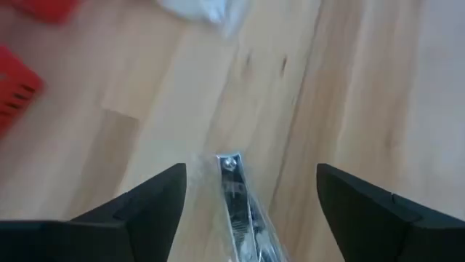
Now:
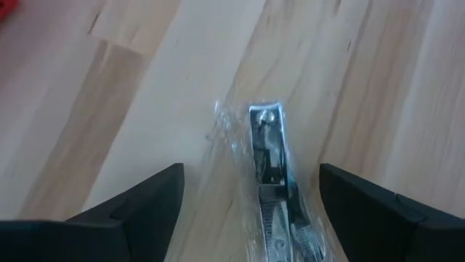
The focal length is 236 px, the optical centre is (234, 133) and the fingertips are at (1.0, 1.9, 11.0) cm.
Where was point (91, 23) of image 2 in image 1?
[97, 97]
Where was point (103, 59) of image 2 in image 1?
[108, 124]
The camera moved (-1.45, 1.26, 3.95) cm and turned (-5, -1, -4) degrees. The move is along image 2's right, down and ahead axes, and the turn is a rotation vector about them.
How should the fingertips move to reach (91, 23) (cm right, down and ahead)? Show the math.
Same point in image 1: (97, 97)
Lens distortion: small
Without the rotation = (97, 97) rotated by (5, 1, 4) degrees = (103, 67)
Disparity in y = 67 - 23 = 44 px
Pixels from centre = 67 - 133 = -66 px
Depth = (focal length × move down - pixels from centre × move ahead) / disparity = (236 × 1.26 - (-66) × 3.95) / 44 = (297.36 - (-260.7)) / 44 = 558.06 / 44 = 12.7 cm
Right of the camera = (x - centre x) × depth / focal length = (91 - 234) × 12.7 / 236 = -7.7 cm
Down from the camera = (y - centre y) × depth / focal length = (23 - 133) × 12.7 / 236 = -5.9 cm
From the fingertips = (right, down, depth) - fingertips = (-7.7, -5.9, 12.7) - (1.0, 1.9, 11.0) = (-8.7, -7.8, 1.7) cm
Between the fingers? no
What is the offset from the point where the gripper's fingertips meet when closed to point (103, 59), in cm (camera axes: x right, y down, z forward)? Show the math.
Same point in image 1: (108, 124)
Lens distortion: small
Without the rotation = (108, 124) rotated by (5, 1, 4) degrees = (114, 95)
Disparity in y = 95 - 59 = 36 px
Pixels from centre = 95 - 133 = -38 px
Depth = (focal length × move down - pixels from centre × move ahead) / disparity = (236 × 1.26 - (-38) × 3.95) / 36 = (297.36 - (-150.1)) / 36 = 447.46 / 36 = 12.4 cm
Right of the camera = (x - centre x) × depth / focal length = (103 - 234) × 12.4 / 236 = -6.9 cm
Down from the camera = (y - centre y) × depth / focal length = (59 - 133) × 12.4 / 236 = -3.9 cm
From the fingertips = (right, down, depth) - fingertips = (-6.9, -3.9, 12.4) - (1.0, 1.9, 11.0) = (-7.9, -5.8, 1.4) cm
Between the fingers? no
